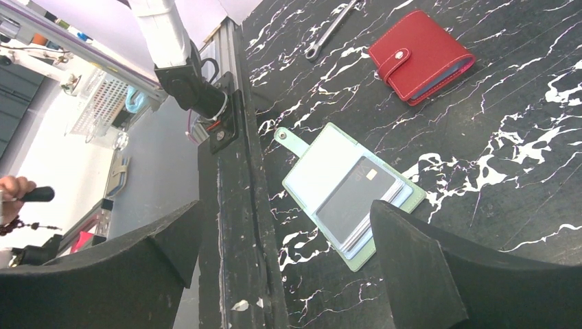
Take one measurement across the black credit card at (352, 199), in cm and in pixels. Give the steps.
Actual size ≈ 8.6 cm
Endpoints: (327, 229), (380, 167)
Apparent size = √((380 − 327)² + (229 − 167)²) = 82 px
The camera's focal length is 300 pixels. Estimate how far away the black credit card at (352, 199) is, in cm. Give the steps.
Distance = focal length × actual size ÷ apparent size = 300 × 8.6 ÷ 82 = 31.5 cm
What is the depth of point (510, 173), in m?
0.24
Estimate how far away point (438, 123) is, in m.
0.30
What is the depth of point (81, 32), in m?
0.71
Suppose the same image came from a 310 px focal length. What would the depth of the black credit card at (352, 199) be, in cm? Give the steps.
Distance = focal length × actual size ÷ apparent size = 310 × 8.6 ÷ 82 = 32.5 cm
